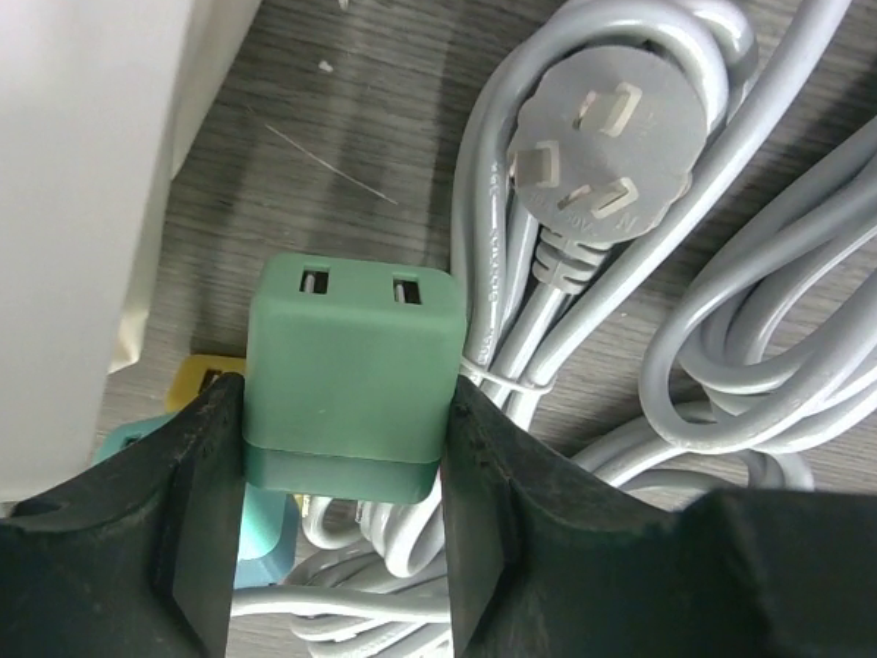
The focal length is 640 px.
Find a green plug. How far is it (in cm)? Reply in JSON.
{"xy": [355, 321], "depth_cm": 11.3}
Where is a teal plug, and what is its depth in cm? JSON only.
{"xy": [269, 512], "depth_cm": 15.8}
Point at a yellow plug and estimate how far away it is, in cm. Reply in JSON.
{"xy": [200, 368], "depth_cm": 18.3}
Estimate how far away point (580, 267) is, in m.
0.139
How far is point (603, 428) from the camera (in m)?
0.201
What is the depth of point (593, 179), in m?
0.117
